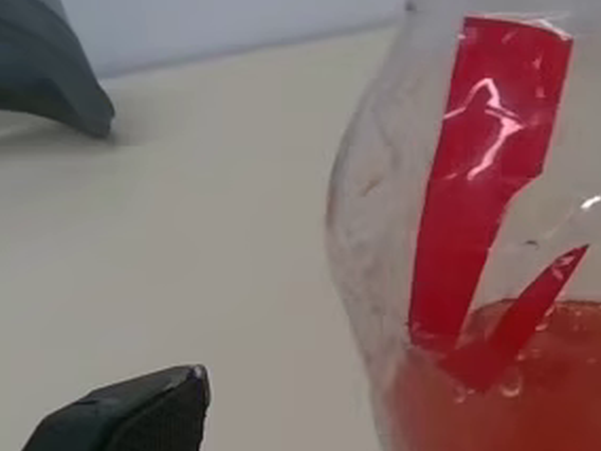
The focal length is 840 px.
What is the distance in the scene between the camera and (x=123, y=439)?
0.077 metres

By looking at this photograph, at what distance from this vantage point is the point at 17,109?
432 millimetres

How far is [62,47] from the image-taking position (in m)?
0.378

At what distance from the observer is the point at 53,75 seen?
392 mm
